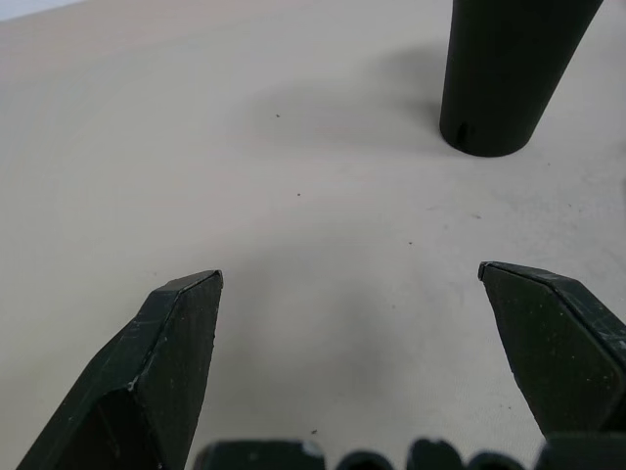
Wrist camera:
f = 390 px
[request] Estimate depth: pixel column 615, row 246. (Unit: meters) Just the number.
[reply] 0.174
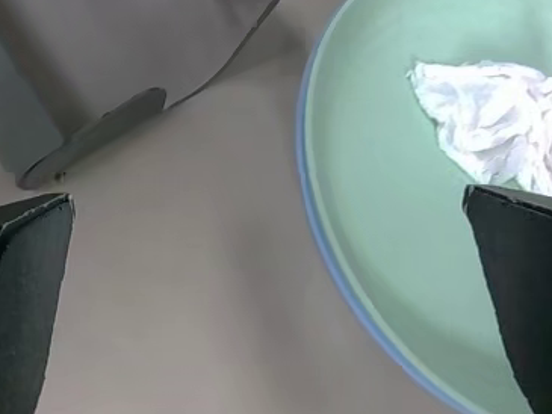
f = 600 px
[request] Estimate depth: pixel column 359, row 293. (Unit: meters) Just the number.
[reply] 0.186
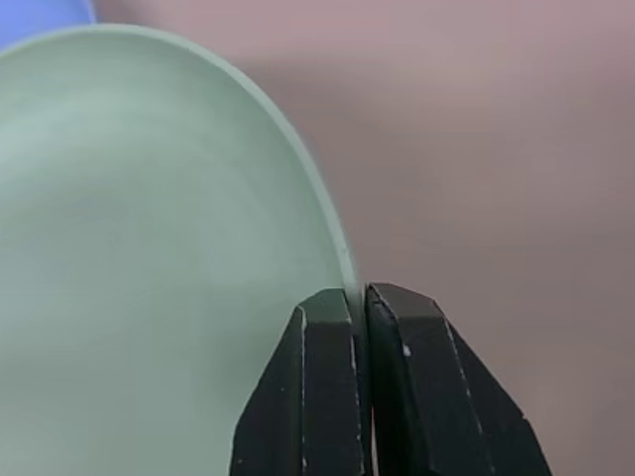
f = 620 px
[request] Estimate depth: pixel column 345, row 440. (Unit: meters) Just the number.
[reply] 0.067
